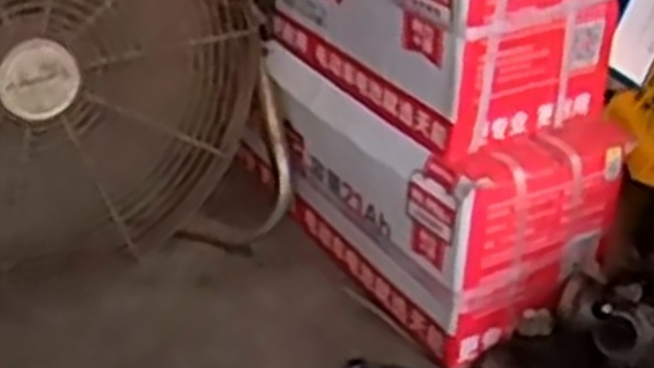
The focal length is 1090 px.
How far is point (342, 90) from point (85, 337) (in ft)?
1.14

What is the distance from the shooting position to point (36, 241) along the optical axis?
102.0 cm

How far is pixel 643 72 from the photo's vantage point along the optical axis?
1.11m

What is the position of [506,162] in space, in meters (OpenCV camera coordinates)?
(0.165, -0.020, 0.989)

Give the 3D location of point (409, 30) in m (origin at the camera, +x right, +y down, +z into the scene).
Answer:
(0.075, -0.140, 0.977)

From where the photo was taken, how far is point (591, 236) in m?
1.06

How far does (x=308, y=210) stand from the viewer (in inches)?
48.42

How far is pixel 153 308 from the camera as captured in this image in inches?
43.41

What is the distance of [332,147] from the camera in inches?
44.22

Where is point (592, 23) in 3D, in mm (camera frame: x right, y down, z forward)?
(253, -152, 1014)

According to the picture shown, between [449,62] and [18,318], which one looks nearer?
[449,62]

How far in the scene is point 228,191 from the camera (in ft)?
4.24

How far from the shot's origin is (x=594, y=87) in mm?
1068

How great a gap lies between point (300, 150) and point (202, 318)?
0.21 meters

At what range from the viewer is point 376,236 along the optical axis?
1.09 m

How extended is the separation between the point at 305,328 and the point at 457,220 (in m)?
0.24

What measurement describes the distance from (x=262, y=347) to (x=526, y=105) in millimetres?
355

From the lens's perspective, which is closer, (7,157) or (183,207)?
(7,157)

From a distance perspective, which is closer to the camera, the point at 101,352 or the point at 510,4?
the point at 510,4

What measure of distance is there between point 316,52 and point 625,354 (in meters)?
0.43

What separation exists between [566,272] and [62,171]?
1.614ft
